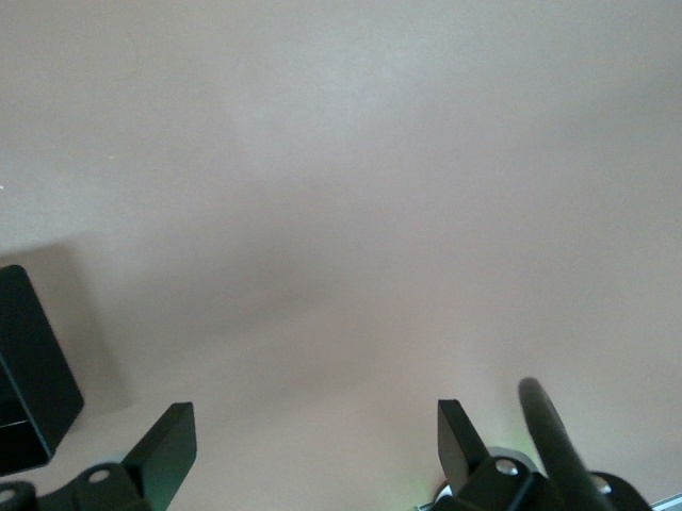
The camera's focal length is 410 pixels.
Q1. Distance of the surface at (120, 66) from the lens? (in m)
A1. Roughly 0.477 metres.

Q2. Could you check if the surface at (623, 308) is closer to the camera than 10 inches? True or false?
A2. false

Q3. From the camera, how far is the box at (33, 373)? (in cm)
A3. It's 48.9 centimetres away.

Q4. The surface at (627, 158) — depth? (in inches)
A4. About 21.8 inches from the camera.

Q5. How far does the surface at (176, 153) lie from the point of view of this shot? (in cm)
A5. About 50.8 centimetres from the camera.

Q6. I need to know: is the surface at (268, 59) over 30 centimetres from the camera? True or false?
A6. true

